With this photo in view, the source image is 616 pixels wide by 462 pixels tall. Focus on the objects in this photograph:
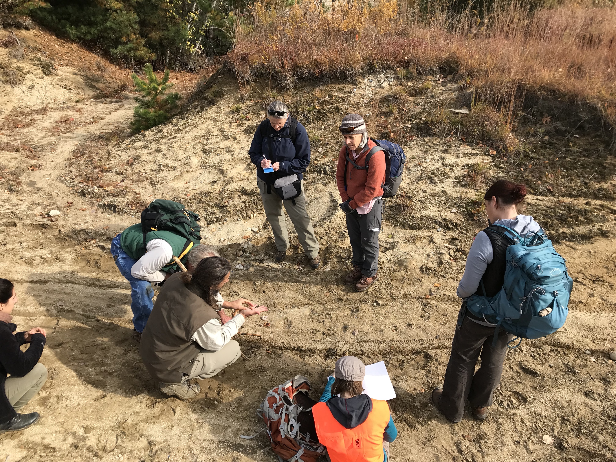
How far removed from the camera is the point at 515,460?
9.91ft

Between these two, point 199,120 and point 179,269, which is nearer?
point 179,269

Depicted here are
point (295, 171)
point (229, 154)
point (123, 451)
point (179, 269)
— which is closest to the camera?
point (123, 451)

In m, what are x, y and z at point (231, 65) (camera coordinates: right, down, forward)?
(-1.80, -3.91, 8.89)

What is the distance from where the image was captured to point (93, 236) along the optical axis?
6.08 metres

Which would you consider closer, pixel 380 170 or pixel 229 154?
pixel 380 170

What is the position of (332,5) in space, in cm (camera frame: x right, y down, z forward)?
(61, -547, 913)

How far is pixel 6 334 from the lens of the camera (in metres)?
2.77

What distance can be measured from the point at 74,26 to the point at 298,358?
47.4 ft

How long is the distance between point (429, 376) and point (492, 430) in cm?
70

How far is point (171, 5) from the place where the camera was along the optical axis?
1162cm

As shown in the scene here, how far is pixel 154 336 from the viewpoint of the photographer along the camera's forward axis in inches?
118

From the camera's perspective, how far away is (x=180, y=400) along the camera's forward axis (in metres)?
3.46

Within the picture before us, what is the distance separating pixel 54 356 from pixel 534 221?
4502mm

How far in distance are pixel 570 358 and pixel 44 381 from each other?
5004 millimetres

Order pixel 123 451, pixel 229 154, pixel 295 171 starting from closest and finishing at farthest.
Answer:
pixel 123 451, pixel 295 171, pixel 229 154

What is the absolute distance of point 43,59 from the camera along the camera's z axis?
1173 centimetres

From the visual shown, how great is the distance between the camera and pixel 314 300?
485cm

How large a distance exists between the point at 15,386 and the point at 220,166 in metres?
5.01

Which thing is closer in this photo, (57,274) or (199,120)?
(57,274)

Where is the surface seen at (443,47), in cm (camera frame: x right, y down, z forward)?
(294, -397, 816)

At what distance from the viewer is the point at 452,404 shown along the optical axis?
319 cm

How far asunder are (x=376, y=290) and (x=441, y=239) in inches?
53.1
